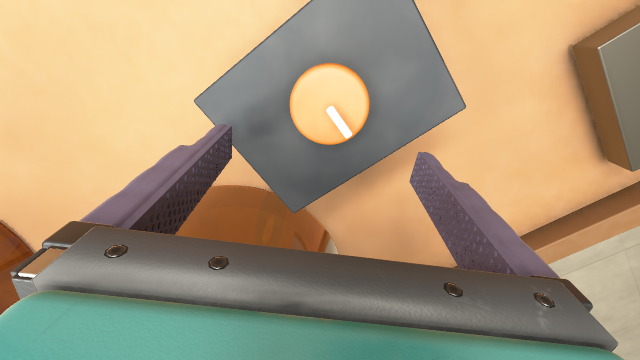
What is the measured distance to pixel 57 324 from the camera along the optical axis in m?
0.052

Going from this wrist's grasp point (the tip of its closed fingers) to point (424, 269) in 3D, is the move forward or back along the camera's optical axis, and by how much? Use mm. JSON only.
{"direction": "back", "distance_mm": 128}

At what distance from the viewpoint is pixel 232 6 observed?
0.867ft

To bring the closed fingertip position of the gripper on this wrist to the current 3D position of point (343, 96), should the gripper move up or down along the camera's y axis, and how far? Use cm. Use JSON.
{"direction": "up", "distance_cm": 3.9}

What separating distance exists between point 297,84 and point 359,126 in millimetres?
52

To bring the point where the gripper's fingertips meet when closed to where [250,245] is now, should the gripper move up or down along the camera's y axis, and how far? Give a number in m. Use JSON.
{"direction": "down", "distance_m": 0.035}

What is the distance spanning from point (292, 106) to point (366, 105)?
0.051 meters

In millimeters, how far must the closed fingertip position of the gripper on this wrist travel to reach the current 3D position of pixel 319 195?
50

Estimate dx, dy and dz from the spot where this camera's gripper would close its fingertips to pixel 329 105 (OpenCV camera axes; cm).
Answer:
(0.4, -3.3, -0.6)

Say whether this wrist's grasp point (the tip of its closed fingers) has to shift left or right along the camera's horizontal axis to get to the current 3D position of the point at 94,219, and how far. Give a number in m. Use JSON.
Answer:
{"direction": "left", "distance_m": 0.075}

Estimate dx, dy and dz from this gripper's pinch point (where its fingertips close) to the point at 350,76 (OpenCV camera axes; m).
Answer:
(0.017, -0.050, -0.014)

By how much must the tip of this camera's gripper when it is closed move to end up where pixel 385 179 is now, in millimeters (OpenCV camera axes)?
(73, 17, 131)

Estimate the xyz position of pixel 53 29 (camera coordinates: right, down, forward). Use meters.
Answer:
(-0.250, -0.141, 0.275)

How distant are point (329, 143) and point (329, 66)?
5.3cm

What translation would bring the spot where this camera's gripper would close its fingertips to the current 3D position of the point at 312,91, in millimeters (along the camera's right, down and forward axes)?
(-8, -42, -10)

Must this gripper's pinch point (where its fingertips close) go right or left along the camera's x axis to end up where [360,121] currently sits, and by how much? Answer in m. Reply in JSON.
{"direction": "right", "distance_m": 0.025}

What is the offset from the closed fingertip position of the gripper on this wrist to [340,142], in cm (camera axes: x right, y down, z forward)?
(1.2, -1.0, 0.8)

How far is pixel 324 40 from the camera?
7.63 inches

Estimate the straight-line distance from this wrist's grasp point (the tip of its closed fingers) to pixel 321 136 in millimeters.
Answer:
14

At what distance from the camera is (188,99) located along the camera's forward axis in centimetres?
30.2
